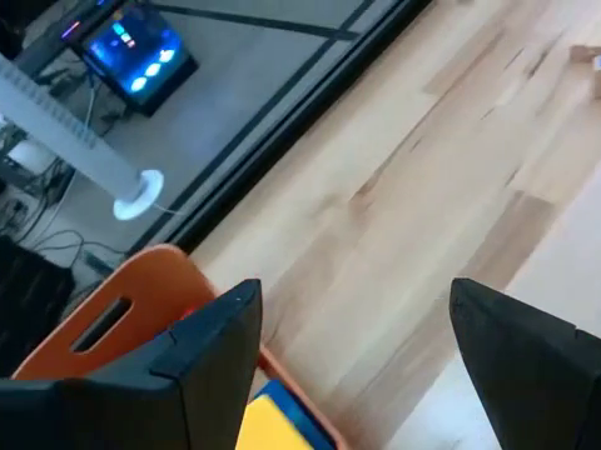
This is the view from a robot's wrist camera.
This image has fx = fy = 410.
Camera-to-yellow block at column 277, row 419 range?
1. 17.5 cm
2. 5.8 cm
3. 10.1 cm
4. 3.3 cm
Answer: 1.
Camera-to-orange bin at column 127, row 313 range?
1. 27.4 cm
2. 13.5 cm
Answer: 1.
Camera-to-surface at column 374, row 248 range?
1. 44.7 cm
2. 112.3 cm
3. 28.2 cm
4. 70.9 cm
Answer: 3.
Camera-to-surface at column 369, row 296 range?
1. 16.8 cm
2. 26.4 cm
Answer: 2.
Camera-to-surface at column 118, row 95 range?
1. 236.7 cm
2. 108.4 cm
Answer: 1.
